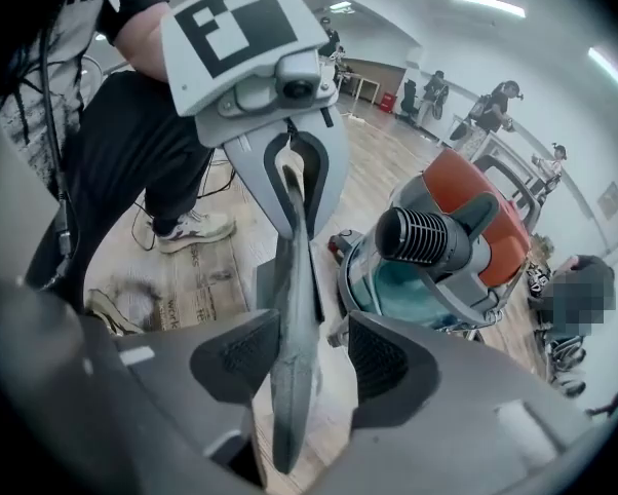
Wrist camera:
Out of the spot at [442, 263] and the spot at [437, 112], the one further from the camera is the spot at [437, 112].
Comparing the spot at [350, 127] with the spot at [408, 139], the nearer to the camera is the spot at [350, 127].
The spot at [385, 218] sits 13 centimeters from the camera.
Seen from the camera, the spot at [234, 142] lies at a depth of 10 centimeters.
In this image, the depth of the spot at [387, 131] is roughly 168 centimeters.
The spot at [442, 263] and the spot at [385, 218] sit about 7 centimeters from each other.
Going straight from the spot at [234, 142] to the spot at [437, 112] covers 501 centimeters.
